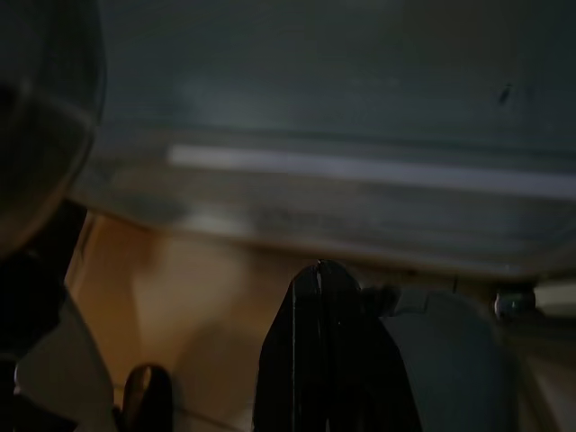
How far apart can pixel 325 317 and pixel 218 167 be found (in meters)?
0.182

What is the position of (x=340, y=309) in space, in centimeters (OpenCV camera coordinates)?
(1.1, 2.1, 7.9)

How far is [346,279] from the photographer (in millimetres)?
89

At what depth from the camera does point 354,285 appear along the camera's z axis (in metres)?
0.087

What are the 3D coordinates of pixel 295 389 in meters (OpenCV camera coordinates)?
(0.001, 0.032, 0.065)

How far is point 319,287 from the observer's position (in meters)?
0.087

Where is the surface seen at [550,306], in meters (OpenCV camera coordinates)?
(0.246, 0.090, 0.340)

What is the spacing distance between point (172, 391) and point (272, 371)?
1.898ft

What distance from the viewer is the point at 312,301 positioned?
0.272 feet

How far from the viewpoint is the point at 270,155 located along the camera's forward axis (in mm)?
237

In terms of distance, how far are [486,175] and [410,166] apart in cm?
4.2

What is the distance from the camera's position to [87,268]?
62.8 centimetres

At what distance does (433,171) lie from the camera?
0.212 metres

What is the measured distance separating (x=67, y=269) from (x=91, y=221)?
0.091 meters

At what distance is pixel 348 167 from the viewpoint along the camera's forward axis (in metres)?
0.222

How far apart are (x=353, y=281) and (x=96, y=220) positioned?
66.3cm

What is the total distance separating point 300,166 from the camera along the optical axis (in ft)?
0.751

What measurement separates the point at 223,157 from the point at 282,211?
0.166 metres
